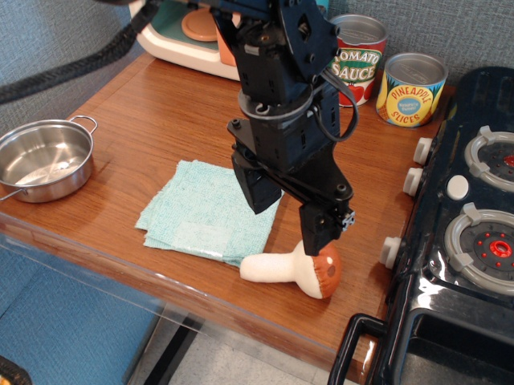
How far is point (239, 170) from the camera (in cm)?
32.3
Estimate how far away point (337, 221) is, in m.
0.277
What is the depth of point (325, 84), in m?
0.261
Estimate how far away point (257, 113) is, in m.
0.249
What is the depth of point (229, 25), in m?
0.240
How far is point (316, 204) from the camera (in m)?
0.280
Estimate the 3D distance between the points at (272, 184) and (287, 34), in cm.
14.5
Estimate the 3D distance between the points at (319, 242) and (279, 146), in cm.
6.7
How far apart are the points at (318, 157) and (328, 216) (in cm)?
3.5
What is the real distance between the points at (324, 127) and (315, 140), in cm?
0.9
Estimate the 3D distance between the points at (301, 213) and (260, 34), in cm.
10.5
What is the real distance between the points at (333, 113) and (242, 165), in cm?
7.1
